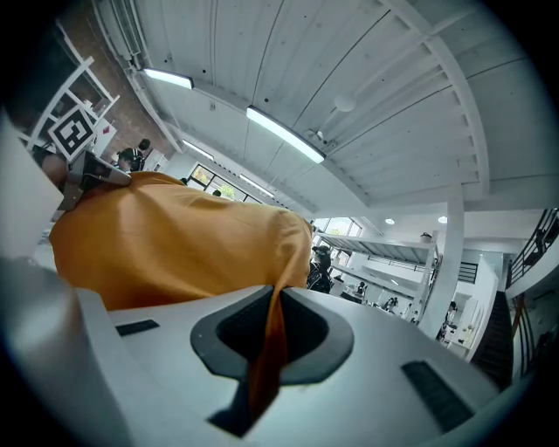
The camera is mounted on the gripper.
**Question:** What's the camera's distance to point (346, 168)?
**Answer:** About 1.958 meters.

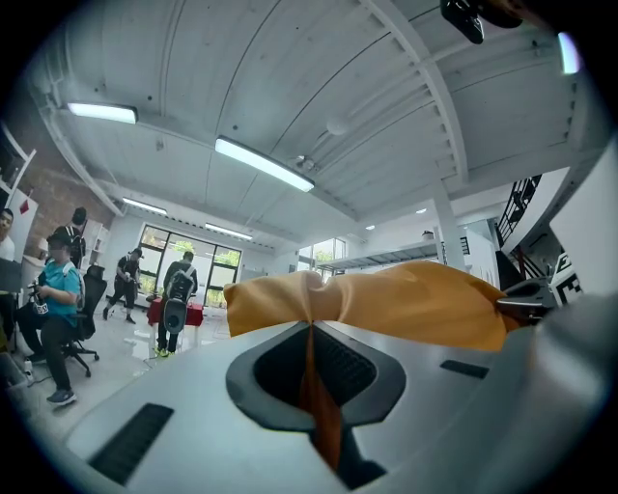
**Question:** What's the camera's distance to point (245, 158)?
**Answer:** About 1.307 meters.

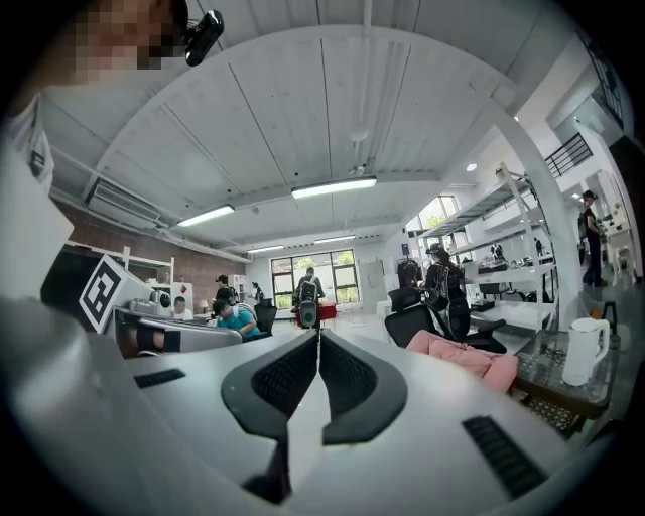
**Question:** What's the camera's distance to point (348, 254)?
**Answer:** About 5.309 meters.

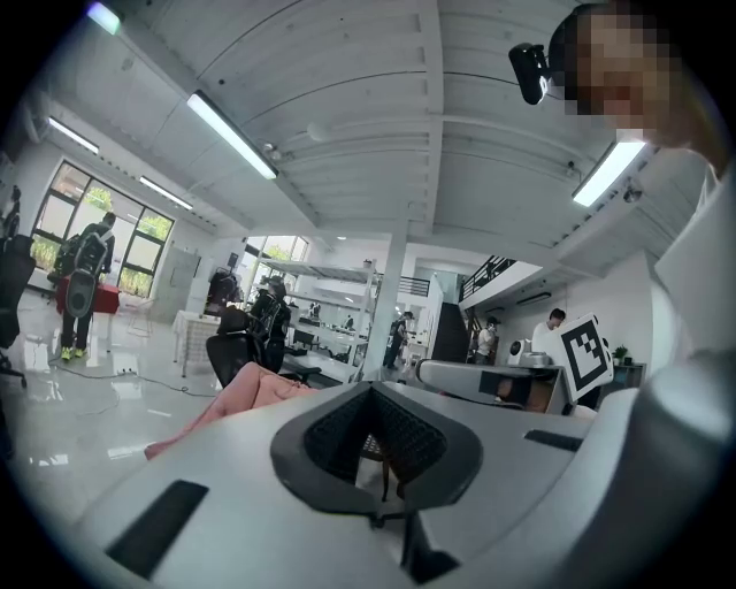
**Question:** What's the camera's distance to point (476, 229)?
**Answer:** About 2.266 meters.

